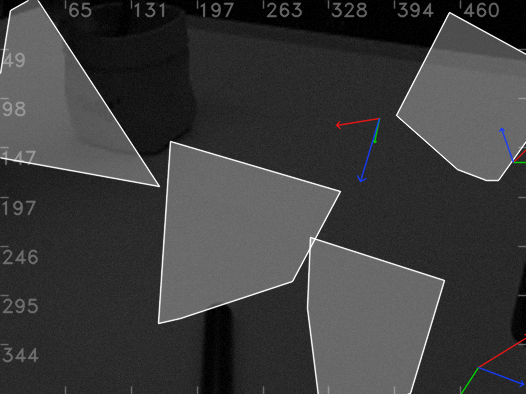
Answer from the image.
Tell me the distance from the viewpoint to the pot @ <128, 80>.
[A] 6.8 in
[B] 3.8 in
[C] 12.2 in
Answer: [C] 12.2 in
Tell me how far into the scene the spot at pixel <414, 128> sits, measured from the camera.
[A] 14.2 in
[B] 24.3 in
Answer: [A] 14.2 in
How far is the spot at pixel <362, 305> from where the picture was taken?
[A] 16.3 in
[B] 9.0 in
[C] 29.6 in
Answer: [B] 9.0 in
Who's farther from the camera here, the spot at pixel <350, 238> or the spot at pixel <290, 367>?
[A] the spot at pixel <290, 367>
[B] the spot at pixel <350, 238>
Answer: [B] the spot at pixel <350, 238>
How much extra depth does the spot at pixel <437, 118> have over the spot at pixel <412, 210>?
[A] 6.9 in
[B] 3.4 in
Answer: [B] 3.4 in
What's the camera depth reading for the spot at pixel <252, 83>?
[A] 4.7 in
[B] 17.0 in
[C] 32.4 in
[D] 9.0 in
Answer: [B] 17.0 in
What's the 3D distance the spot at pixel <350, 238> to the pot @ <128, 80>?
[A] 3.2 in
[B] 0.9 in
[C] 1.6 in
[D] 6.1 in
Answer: [D] 6.1 in
